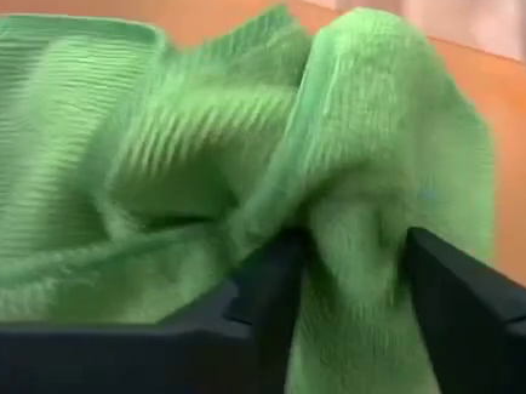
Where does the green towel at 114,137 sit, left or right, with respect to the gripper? Left.
